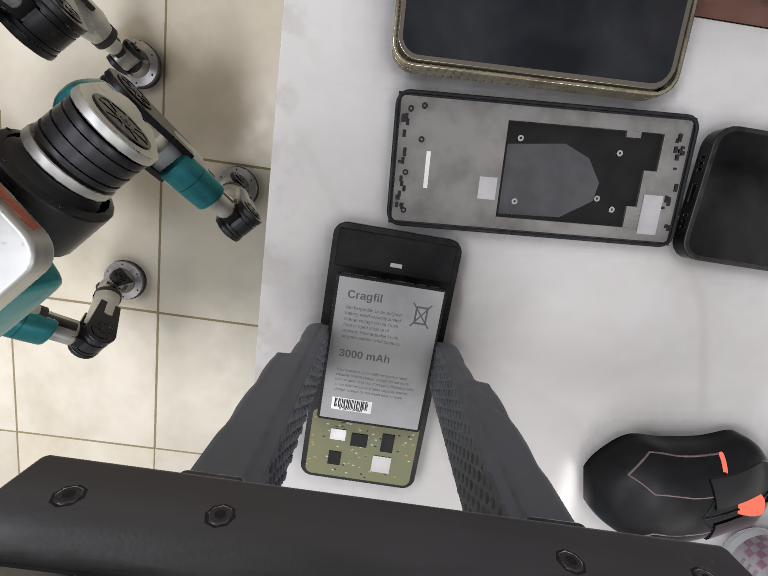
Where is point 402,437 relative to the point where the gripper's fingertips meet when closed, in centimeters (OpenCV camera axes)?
(1.3, 5.2, 2.0)

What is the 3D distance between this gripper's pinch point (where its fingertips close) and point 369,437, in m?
0.056

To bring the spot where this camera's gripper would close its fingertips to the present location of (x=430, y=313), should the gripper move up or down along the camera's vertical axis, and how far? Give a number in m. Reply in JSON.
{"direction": "up", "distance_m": 0.022}

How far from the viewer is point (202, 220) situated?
0.974m

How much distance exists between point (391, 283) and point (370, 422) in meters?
0.077

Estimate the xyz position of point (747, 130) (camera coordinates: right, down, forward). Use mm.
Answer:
(178, -77, 190)

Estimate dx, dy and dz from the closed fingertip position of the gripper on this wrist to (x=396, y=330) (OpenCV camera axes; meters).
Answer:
(0.009, -0.013, -0.007)

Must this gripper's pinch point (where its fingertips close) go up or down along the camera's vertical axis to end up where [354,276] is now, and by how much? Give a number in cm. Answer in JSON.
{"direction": "up", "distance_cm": 4.1}

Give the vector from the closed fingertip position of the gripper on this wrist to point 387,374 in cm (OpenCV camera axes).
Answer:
(0.4, 1.0, -0.2)

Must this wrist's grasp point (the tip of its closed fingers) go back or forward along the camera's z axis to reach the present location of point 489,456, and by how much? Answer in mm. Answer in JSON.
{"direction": "back", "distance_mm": 95}

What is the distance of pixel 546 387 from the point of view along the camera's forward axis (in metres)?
0.227

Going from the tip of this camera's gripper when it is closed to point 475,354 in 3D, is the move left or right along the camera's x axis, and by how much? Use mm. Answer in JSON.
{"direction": "right", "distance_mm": 54}

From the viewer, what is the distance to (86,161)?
39.3 centimetres

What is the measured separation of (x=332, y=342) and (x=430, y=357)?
0.051 meters

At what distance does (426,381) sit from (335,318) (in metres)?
0.058

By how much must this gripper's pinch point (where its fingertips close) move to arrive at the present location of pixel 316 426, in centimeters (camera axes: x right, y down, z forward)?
(-3.7, 4.5, 1.9)

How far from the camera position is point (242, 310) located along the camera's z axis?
3.352ft

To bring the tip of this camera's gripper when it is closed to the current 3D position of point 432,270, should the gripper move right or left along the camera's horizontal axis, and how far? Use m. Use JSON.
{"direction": "right", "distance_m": 0.027}

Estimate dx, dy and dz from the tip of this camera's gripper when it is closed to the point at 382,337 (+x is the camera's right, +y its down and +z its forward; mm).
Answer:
(1, -10, -6)

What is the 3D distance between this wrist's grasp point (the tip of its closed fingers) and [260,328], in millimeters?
70
